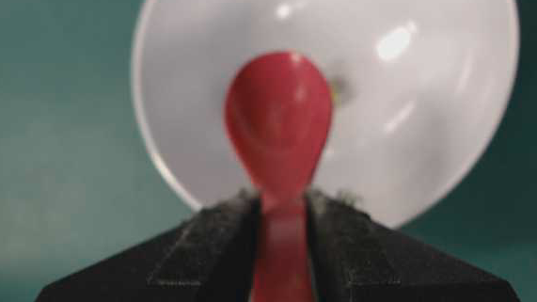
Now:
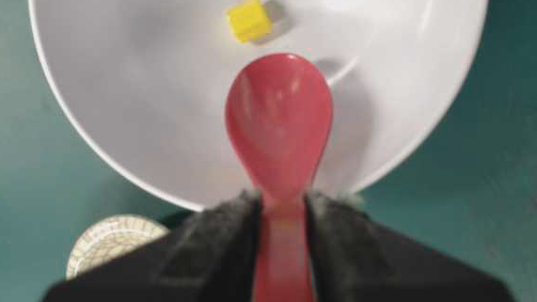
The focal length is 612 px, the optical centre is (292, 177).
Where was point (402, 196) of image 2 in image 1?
[464, 244]
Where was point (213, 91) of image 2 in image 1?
hidden
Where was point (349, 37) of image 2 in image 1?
[401, 96]
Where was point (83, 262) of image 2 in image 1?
out of view
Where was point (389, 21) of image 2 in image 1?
[435, 77]
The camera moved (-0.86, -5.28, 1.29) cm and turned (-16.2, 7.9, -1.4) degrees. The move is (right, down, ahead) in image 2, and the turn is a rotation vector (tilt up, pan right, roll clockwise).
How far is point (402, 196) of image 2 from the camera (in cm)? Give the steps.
Match in image 1: (464, 244)
Lens distortion: small
Without the rotation = (464, 244) rotated by (16.2, -7.9, 1.4) degrees = (377, 73)
Disparity in y = 73 - 196 = -123 px
Pixels from centre = 73 - 177 = -104 px
Depth = (focal length * move down - pixels from centre * move ahead) / disparity = (612 * (-5.28) - (-104) * 1.29) / (-123) = (-3231.36 - (-134.16)) / (-123) = -3097.2 / (-123) = 25.2 cm
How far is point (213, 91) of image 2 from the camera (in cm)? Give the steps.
Match in image 1: hidden, so can't triangulate
Estimated depth ~ 24.0 cm
